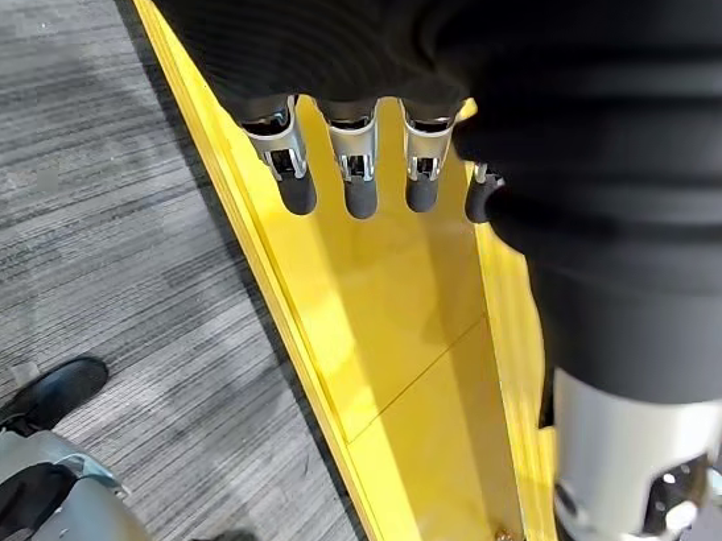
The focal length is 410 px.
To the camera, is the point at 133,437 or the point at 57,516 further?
the point at 133,437

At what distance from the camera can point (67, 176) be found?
581mm

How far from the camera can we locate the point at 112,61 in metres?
0.607

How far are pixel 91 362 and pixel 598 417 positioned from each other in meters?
0.676

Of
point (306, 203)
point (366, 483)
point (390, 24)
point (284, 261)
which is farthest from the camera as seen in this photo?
point (366, 483)

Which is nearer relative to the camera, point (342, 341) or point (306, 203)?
point (306, 203)

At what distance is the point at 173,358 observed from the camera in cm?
66.1

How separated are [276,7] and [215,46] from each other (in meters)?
0.021

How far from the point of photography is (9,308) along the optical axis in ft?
1.801

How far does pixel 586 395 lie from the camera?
6.0cm

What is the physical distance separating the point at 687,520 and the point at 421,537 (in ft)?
2.850

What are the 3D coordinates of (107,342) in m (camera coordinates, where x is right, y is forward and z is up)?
(-0.359, 0.609, -0.104)

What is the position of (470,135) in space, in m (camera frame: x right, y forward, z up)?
(0.017, 0.064, 0.020)

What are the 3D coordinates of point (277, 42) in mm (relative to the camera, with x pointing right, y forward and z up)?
(-15, 79, 41)

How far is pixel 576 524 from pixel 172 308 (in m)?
0.674

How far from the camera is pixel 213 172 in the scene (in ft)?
1.761

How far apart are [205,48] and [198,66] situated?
0.034ft

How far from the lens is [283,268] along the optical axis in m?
0.565

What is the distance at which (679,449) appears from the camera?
56mm

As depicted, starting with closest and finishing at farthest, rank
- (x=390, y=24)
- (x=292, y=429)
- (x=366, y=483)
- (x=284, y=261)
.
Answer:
(x=390, y=24) < (x=284, y=261) < (x=366, y=483) < (x=292, y=429)

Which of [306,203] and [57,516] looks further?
[57,516]

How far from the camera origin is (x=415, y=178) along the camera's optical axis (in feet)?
0.574

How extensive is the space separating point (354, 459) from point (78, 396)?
0.403 m
